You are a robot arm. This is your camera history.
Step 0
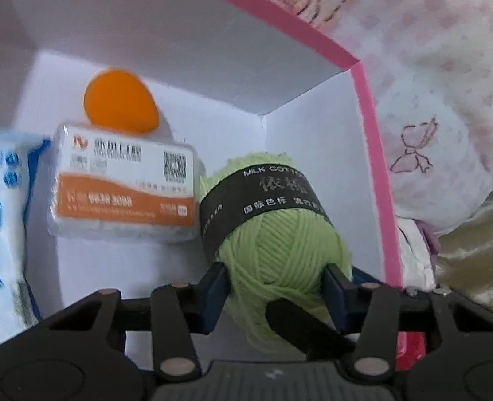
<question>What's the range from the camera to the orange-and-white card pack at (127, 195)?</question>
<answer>Around 0.167 metres.</answer>
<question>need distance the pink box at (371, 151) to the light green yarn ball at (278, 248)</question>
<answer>Estimated: 0.103 metres.</answer>
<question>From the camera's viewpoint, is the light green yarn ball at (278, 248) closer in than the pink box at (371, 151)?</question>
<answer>yes</answer>
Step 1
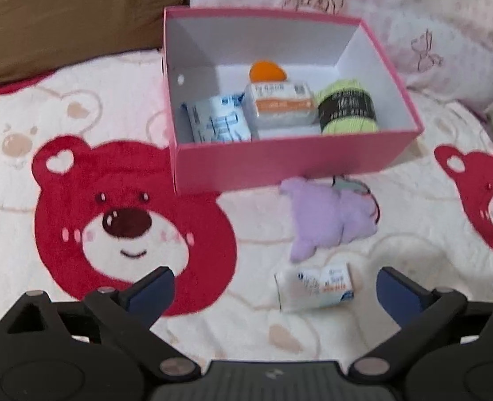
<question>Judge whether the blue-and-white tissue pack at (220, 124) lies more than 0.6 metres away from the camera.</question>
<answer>no</answer>
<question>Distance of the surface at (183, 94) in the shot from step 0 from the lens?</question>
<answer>It's 0.246 metres away.</answer>
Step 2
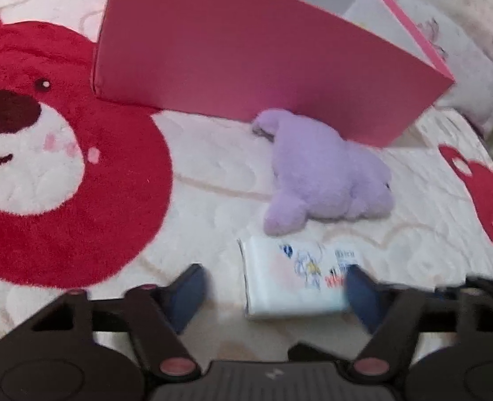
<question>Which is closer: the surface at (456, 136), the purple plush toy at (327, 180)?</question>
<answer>The purple plush toy at (327, 180) is nearer the lens.</answer>
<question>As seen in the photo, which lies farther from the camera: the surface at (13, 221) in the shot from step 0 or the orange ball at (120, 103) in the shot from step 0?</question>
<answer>The orange ball at (120, 103) in the shot from step 0 is further away.</answer>
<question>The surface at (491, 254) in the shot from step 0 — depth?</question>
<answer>About 0.629 metres from the camera.</answer>
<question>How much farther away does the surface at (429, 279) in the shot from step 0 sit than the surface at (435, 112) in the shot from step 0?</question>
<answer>0.114 metres more distance.</answer>
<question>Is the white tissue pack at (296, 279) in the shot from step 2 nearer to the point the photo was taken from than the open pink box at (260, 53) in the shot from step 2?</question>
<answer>yes</answer>
